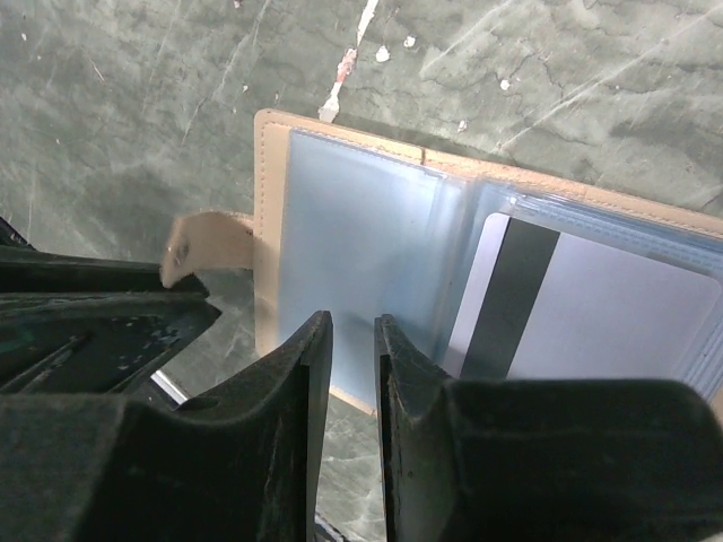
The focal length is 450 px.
1. Is point (601, 45) located more distant from the camera compared to point (320, 104)? (Y/N)
N
2. Who's farther from the camera here, point (349, 358) or point (655, 288)? Reply in plain English.
Point (349, 358), by depth.
3. Distance between point (320, 104) and point (156, 490) please
Reply in plain English.
About 13 cm, straight-line.
4. I'm trying to figure out if point (545, 335) or point (156, 490) is closer to the camera. Which? Reply in plain English.
Looks like point (156, 490).
5. Length of the straight line joining point (266, 233) and point (545, 335)? Reply in plain English.
10 cm or so.
6. Calculate the distance from point (349, 358) to point (655, 288). Reply in plain English.
The distance is about 10 cm.
